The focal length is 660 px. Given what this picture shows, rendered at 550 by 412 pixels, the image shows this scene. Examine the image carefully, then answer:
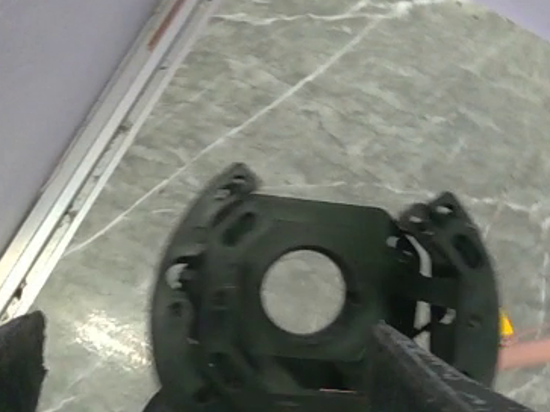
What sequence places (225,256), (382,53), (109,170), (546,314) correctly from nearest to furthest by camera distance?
(225,256) < (109,170) < (546,314) < (382,53)

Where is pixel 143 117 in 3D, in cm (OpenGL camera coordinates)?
(-10.3, 6.8, -50.9)

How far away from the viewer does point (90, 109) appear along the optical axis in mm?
509

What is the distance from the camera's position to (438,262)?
21.2cm

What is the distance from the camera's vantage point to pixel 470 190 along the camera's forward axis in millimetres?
543

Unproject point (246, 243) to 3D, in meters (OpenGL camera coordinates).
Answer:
(-0.009, -0.012, -0.202)

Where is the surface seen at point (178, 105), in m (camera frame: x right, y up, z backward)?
(-0.077, 0.078, -0.516)

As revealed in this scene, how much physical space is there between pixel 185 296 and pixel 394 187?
366mm

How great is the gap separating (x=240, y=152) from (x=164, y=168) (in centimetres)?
6.1

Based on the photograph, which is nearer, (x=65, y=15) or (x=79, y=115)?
(x=65, y=15)

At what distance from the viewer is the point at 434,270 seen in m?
0.216

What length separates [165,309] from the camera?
7.32 inches

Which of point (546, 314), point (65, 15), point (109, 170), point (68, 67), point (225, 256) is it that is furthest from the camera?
point (546, 314)

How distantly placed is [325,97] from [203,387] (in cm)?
39.1

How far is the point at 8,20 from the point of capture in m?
0.321

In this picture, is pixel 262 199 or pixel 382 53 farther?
pixel 382 53

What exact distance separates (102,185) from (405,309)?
319 mm

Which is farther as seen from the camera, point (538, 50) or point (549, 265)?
point (538, 50)

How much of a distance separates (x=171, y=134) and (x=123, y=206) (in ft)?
0.228

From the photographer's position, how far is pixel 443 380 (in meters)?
0.103

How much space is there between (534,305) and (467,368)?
1.177ft

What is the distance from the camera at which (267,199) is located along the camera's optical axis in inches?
8.42

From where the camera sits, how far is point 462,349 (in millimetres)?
199
